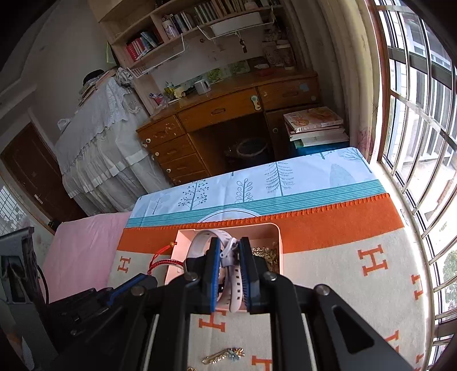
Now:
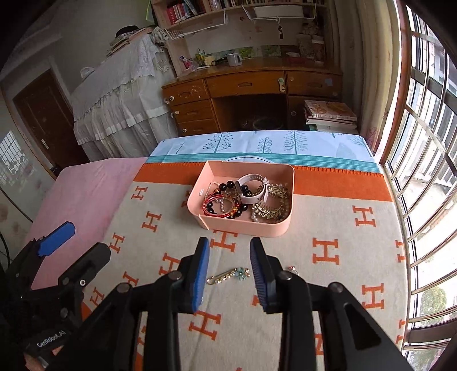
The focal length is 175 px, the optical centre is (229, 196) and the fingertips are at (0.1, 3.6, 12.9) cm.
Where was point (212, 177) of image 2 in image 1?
[188, 245]
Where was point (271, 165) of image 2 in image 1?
[252, 225]
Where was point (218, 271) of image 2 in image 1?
[211, 352]
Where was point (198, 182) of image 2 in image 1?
[174, 253]
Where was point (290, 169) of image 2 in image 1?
[274, 228]
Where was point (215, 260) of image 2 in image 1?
[207, 341]
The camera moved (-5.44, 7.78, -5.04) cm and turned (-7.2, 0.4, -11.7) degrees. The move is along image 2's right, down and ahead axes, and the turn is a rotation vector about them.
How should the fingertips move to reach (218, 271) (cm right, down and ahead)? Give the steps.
Same point in image 1: (211, 352)
Lens distortion: too large to triangulate
Depth ≈ 26.2 cm
Right of the camera ≈ -1.7 cm
Down from the camera ≈ 12.1 cm
Offset = (right, down, depth) - fingertips = (-1.7, 12.1, 26.2) - (0.1, 3.6, 12.9) = (-1.8, 8.5, 13.3) cm
Between the fingers? no
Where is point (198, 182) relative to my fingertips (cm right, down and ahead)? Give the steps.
Same point in image 1: (174, 253)
Lens distortion: too large to triangulate
Depth ≈ 33.1 cm
Right of the camera ≈ -5.9 cm
Down from the camera ≈ -2.8 cm
Offset = (right, down, depth) - fingertips = (-5.9, -2.8, 33.1) - (0.1, 3.6, 12.9) = (-6.0, -6.4, 20.2) cm
Between the fingers? no
